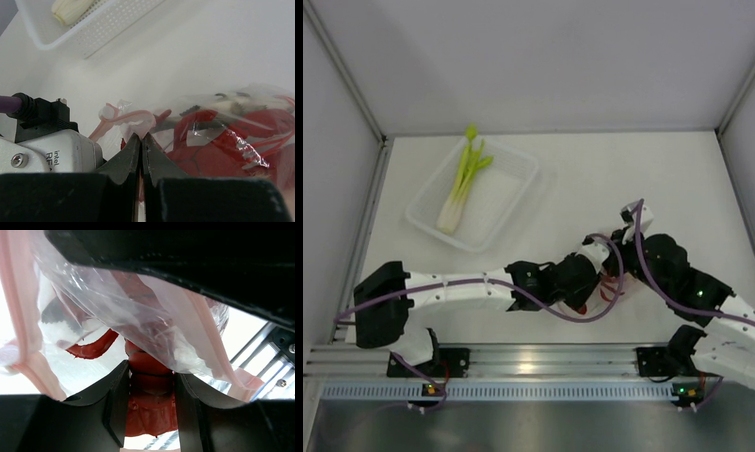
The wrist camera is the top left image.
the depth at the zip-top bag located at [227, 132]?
The distance from the camera to the zip-top bag located at [227, 132] comes out to 0.288 meters.

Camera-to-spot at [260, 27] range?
The spot at [260, 27] sits 0.336 meters from the camera.

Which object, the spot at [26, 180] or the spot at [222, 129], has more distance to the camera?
From the camera's viewpoint, the farther of the spot at [26, 180] and the spot at [222, 129] is the spot at [222, 129].

